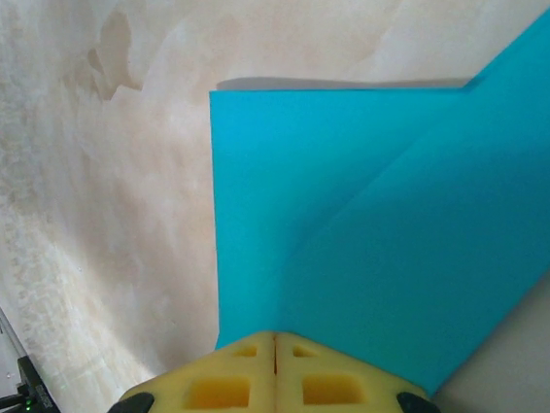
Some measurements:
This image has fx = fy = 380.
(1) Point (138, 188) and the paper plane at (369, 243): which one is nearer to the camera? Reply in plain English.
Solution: Between point (138, 188) and the paper plane at (369, 243), the one more in the foreground is the paper plane at (369, 243).
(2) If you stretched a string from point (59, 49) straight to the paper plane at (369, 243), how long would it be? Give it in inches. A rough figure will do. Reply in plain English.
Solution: Point (59, 49) and the paper plane at (369, 243) are 7 inches apart.
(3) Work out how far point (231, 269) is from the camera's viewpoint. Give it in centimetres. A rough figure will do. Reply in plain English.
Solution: In this image, the depth of point (231, 269) is roughly 10 centimetres.
